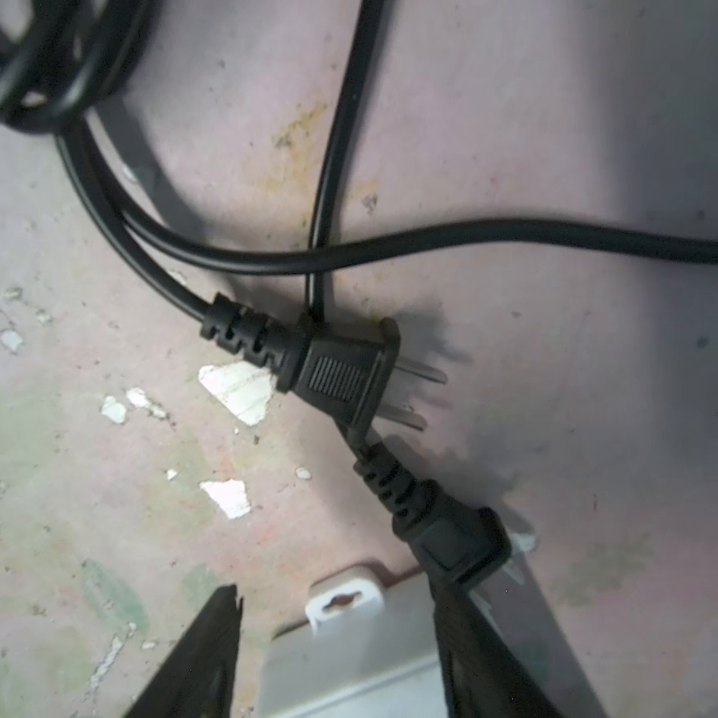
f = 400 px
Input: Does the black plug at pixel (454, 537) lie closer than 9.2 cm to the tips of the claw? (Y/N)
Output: Y
